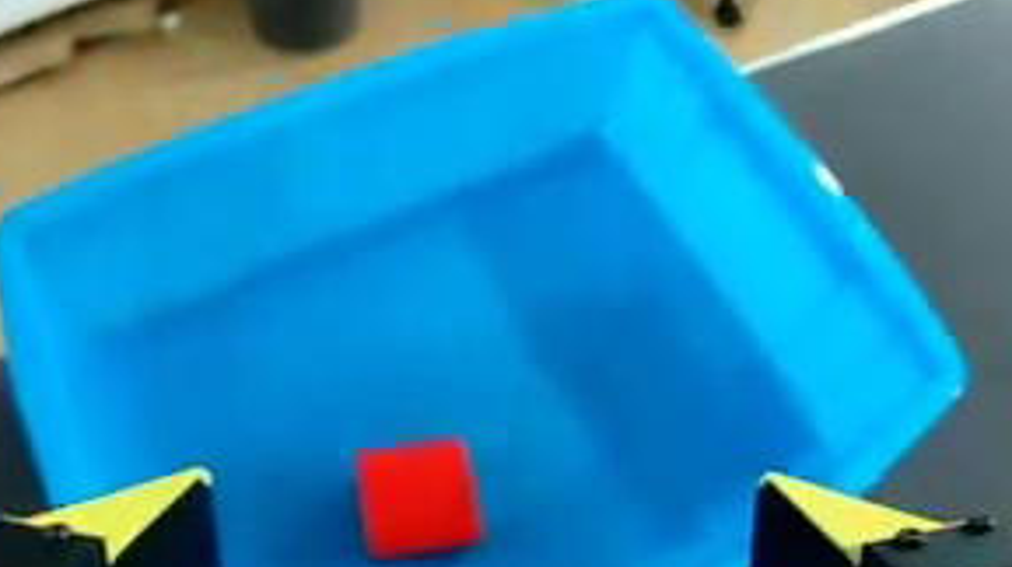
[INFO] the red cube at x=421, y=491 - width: 31 mm
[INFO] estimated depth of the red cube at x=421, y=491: 185 mm
